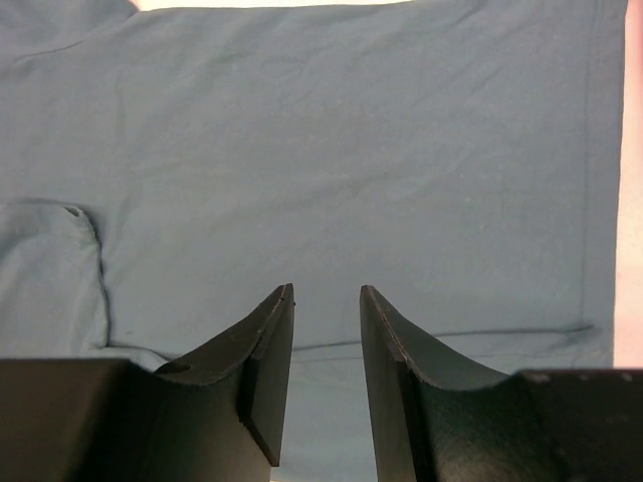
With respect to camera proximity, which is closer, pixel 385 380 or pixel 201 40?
pixel 385 380

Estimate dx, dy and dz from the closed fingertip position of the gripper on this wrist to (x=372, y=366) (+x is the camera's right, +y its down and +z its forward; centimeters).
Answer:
(1.3, 1.6, -3.8)

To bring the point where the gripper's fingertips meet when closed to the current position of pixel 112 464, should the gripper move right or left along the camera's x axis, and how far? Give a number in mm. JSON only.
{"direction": "left", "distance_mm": 17}

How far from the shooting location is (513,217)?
0.997 feet

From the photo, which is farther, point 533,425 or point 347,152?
point 347,152

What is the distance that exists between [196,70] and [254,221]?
13.7 centimetres

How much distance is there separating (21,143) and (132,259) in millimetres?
148

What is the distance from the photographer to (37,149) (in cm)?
34.4

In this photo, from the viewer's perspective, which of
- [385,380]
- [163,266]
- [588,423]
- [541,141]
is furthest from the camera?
[163,266]

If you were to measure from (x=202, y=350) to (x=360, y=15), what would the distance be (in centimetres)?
31.5

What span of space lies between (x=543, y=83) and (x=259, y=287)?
0.896ft

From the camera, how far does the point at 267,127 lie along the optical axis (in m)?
0.323

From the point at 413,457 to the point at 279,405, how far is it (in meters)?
0.057

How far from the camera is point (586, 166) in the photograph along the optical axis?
0.979ft

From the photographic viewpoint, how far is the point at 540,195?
0.990ft

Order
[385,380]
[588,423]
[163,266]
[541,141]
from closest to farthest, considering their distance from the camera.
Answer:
1. [588,423]
2. [385,380]
3. [541,141]
4. [163,266]

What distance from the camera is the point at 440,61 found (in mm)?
309

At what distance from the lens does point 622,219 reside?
296 millimetres

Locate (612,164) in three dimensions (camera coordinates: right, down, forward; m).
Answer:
(0.215, -0.063, 0.296)

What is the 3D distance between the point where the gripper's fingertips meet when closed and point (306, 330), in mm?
177

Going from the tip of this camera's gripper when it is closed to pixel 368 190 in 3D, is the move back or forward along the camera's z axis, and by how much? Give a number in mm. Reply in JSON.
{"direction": "forward", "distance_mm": 166}

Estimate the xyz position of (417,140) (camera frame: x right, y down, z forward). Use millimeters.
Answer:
(69, -85, 311)

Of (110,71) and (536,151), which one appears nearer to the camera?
(536,151)

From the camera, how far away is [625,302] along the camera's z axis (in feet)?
0.972

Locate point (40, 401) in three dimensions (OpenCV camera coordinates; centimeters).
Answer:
(-2.3, 1.2, 3.2)

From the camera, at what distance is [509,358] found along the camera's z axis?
0.305 metres

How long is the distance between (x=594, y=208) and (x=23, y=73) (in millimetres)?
491
